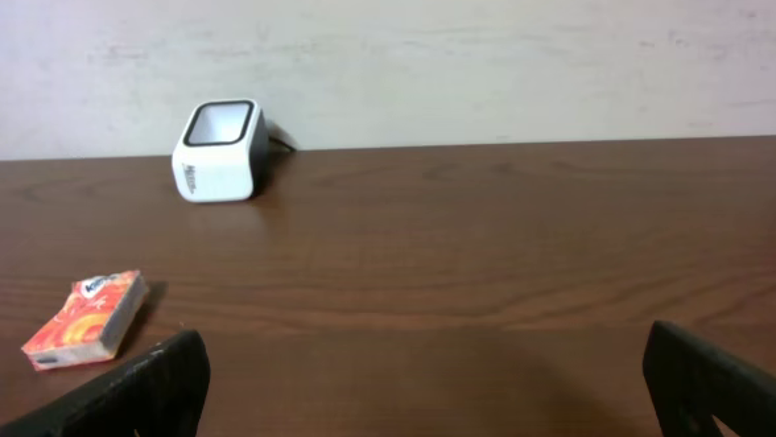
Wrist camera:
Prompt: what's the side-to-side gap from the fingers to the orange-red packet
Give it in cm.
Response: 23.1 centimetres to the left

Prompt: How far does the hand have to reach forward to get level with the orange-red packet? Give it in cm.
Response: 15.4 centimetres

